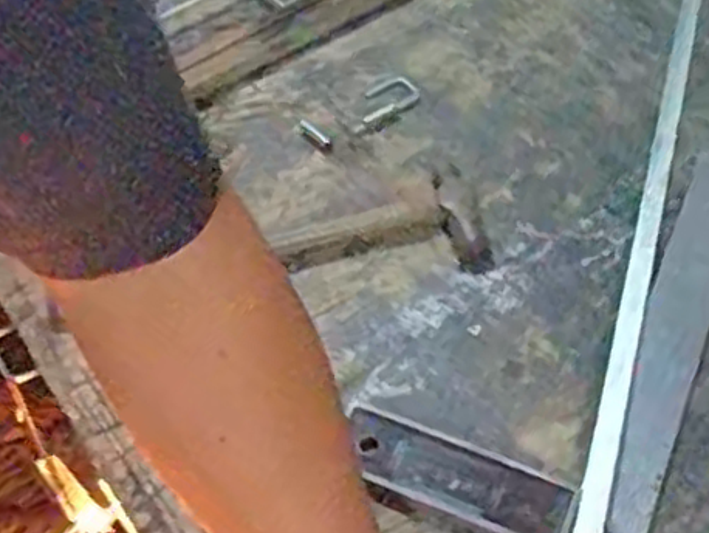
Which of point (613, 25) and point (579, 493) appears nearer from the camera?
point (579, 493)

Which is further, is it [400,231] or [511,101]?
[511,101]

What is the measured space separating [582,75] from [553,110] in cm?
4.9

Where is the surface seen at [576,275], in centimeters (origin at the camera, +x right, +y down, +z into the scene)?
(15.0, 0.6, 63.8)

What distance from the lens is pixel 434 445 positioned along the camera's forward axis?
22.24 inches

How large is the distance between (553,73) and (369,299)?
0.827 ft

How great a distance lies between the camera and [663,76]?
72.6 cm

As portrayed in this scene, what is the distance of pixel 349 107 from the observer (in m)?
0.742

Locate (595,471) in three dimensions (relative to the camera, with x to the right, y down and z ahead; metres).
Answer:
(0.140, 0.120, 0.548)

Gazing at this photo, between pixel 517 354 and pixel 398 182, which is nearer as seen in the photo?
pixel 517 354

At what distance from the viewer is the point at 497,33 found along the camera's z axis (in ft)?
2.578

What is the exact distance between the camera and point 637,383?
0.587 meters

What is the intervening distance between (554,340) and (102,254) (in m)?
0.336

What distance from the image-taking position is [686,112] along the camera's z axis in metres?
0.706

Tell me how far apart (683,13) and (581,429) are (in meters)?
0.377

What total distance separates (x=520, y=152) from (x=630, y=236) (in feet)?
0.340

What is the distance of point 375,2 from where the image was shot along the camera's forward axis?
2.767 ft

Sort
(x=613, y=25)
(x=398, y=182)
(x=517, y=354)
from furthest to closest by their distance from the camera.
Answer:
(x=613, y=25)
(x=398, y=182)
(x=517, y=354)

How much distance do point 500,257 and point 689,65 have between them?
23.6 centimetres

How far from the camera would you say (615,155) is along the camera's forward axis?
0.686m

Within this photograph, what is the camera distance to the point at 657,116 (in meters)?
0.701

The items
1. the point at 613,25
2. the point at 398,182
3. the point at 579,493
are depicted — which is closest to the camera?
the point at 579,493

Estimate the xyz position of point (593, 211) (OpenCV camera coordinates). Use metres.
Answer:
(0.168, -0.039, 0.666)
